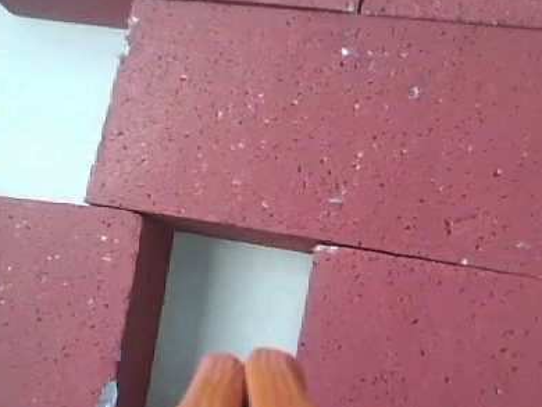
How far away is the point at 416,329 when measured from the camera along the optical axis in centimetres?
31.4

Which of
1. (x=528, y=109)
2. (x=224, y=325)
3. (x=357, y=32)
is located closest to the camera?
(x=528, y=109)

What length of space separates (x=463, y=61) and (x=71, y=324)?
0.773ft

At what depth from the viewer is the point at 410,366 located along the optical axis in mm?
311

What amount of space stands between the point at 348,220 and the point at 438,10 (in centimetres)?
11.5

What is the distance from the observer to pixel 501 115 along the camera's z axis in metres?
0.331

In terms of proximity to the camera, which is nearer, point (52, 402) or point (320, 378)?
point (320, 378)

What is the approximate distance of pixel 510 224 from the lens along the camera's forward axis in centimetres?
31.9

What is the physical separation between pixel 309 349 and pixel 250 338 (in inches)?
2.48

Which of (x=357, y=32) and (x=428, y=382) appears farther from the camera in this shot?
(x=357, y=32)

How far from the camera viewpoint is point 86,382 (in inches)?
13.29

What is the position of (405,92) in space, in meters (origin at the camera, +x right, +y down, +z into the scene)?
(0.066, -0.055, 0.343)

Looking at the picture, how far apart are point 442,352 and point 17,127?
0.954ft

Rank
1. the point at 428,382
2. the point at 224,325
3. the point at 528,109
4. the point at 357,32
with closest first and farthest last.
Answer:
1. the point at 428,382
2. the point at 528,109
3. the point at 357,32
4. the point at 224,325

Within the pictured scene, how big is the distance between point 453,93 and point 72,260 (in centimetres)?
21.0

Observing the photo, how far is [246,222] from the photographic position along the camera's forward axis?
34.2cm

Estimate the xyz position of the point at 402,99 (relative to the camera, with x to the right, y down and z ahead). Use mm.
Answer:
(65, -51, 343)

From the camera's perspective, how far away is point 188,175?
0.354 m

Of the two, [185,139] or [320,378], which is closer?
[320,378]

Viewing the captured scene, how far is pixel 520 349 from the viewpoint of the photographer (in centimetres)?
30.5

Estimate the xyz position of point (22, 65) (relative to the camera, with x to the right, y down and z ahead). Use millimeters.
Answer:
(-160, -88, 441)

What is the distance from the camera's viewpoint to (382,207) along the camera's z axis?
0.332 meters
